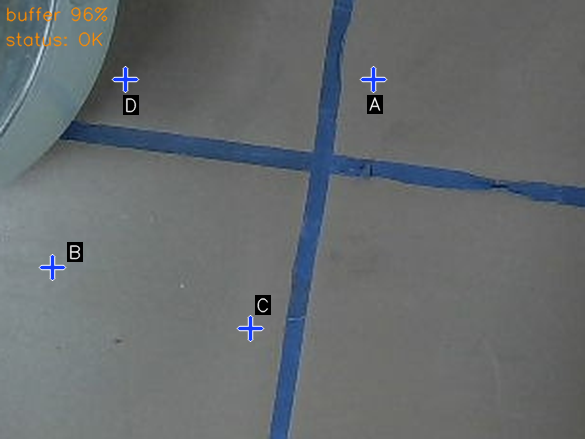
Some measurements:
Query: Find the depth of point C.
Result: 0.472 m
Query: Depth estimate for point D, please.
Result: 0.444 m
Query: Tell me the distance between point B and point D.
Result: 0.105 m
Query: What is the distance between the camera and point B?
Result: 0.462 m
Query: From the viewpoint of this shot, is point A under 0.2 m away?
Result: no
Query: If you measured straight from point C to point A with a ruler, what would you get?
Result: 0.144 m
